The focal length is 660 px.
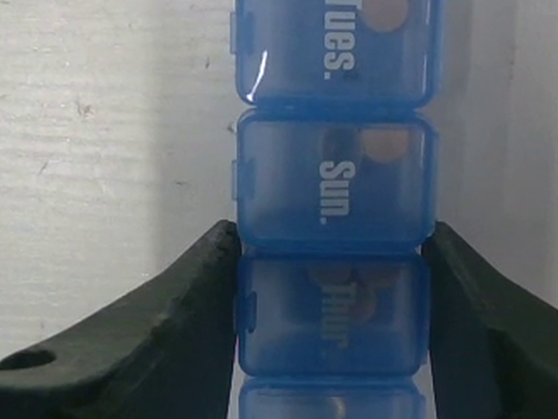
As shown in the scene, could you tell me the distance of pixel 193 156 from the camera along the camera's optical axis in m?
0.153

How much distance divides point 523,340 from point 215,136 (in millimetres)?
90

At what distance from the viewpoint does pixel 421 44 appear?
12.3 centimetres

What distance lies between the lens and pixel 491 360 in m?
0.085

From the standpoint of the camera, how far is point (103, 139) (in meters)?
0.153

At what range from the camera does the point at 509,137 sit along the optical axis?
0.146 meters

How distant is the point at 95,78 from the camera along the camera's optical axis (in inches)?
5.91

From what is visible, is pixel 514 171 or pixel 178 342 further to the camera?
pixel 514 171

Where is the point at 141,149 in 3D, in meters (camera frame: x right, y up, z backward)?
(-0.031, 0.014, -0.153)

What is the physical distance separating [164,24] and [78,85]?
0.024m

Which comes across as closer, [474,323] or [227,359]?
[474,323]

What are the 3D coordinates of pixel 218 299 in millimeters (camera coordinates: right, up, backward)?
(-10, -15, -117)

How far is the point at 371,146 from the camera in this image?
12.7 cm

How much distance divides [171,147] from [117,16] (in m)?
0.031

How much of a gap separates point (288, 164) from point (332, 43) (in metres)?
0.025

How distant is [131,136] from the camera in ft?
0.501

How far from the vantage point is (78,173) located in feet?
0.512

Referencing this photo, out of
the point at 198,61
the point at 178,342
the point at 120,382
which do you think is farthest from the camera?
the point at 198,61

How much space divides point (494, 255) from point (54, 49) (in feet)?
0.365

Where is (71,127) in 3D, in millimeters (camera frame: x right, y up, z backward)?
(-47, 19, -153)

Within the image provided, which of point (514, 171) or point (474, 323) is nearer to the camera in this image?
point (474, 323)

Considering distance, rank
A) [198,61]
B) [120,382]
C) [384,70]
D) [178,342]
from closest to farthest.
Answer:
[120,382]
[178,342]
[384,70]
[198,61]

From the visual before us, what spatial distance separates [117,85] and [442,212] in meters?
0.080
